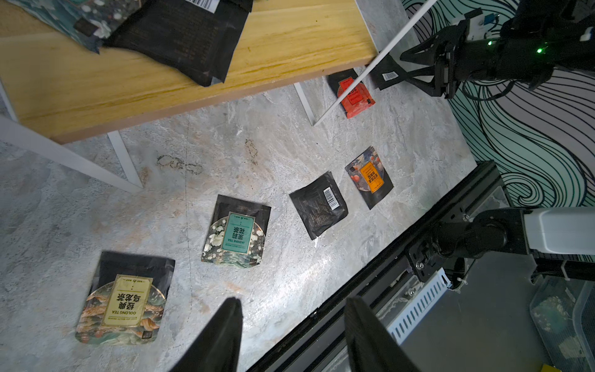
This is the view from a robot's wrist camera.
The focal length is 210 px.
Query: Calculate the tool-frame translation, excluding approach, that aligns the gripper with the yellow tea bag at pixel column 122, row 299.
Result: The gripper should go 20 cm to the left and 13 cm down.
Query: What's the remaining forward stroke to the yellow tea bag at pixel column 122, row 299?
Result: Roughly 10 cm ahead of the tips.
